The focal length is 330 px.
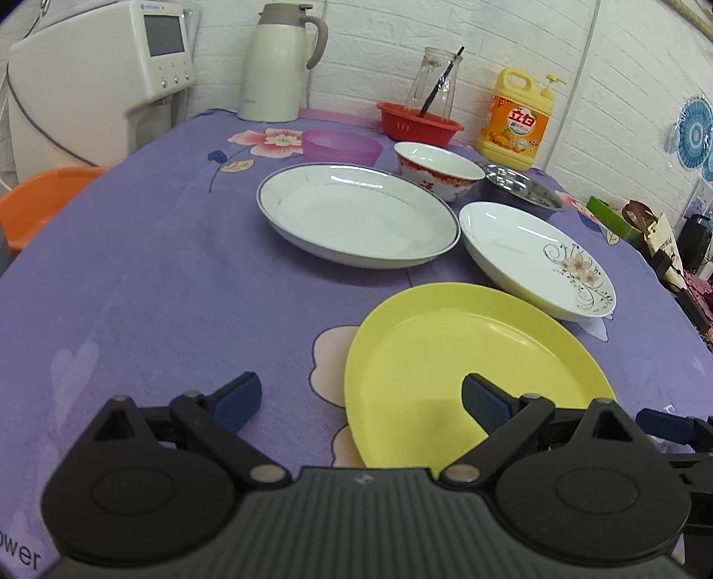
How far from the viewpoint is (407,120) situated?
53.9 cm

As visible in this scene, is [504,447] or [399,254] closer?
[504,447]

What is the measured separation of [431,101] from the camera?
1.796ft

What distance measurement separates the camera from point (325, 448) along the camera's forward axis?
0.456ft

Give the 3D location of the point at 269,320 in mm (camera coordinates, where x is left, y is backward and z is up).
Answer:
(58, -189, -14)

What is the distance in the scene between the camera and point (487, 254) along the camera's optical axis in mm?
302

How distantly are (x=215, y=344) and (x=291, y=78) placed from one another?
1.842 feet

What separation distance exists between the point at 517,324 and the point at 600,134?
0.896 m

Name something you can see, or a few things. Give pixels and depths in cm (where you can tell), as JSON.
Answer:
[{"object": "red-patterned bowl", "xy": [437, 167]}, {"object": "yellow plate", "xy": [473, 356], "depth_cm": 19.9}, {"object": "blue-rimmed white plate", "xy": [357, 214], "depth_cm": 29.4}, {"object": "floral plate", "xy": [535, 256], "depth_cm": 32.4}]

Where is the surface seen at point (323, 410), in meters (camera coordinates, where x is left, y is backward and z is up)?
(0.021, -0.154, -0.055)

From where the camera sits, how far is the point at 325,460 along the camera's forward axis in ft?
0.440

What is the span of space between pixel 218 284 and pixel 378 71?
25.76 inches

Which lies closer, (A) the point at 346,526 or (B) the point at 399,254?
(A) the point at 346,526

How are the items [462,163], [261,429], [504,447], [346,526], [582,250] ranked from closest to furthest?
[346,526] → [504,447] → [261,429] → [582,250] → [462,163]

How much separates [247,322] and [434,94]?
0.559m

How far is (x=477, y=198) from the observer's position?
1.419 feet

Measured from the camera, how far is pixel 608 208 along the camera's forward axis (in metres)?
0.773

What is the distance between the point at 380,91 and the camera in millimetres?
650
